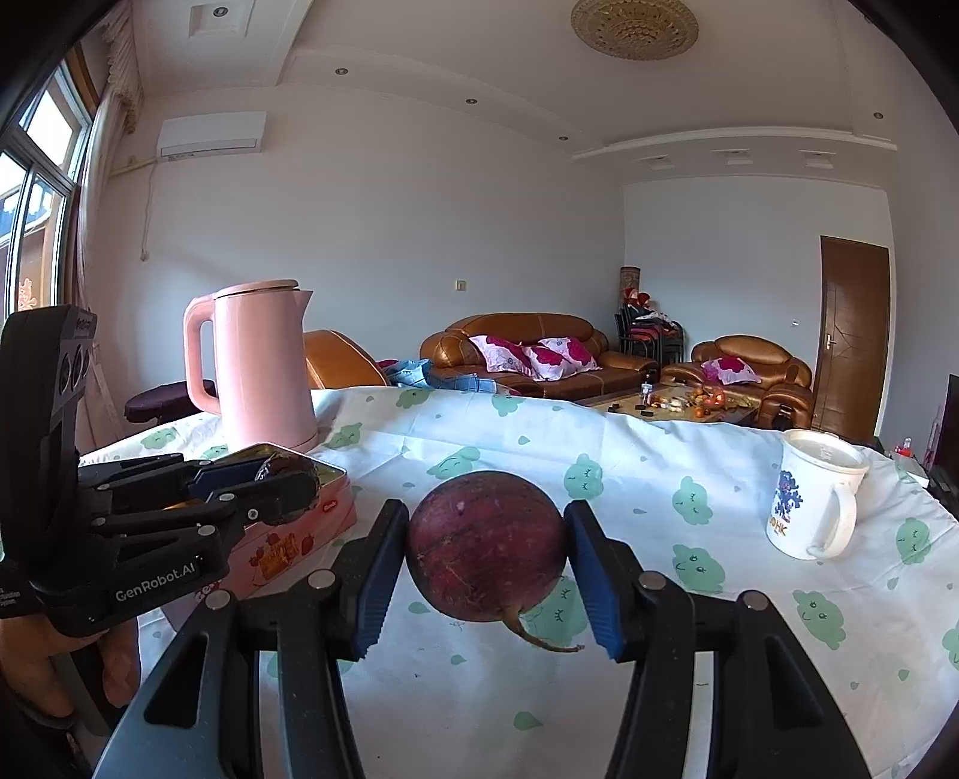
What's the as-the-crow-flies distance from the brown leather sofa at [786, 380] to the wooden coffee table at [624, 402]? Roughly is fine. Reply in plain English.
It comes to 2172mm.
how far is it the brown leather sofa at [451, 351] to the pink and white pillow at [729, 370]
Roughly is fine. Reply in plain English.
roughly 2443mm
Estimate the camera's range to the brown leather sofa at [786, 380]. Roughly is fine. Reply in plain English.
It's about 2563mm away.
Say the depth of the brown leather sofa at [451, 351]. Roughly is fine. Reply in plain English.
Somewhere near 2636mm.
